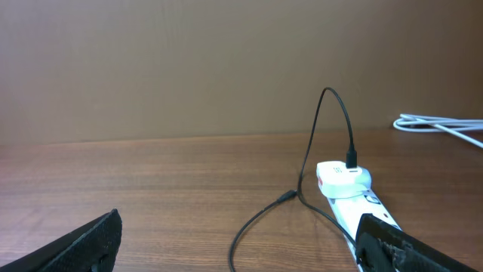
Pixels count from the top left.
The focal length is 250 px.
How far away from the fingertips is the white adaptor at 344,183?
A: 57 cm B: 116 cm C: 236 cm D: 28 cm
D: 28 cm

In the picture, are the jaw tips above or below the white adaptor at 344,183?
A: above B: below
B: below

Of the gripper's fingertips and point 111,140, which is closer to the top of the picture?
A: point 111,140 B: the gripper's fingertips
A: point 111,140

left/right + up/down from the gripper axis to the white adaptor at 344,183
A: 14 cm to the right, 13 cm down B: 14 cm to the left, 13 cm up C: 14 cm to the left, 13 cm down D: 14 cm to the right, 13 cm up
A: 14 cm to the right, 13 cm down

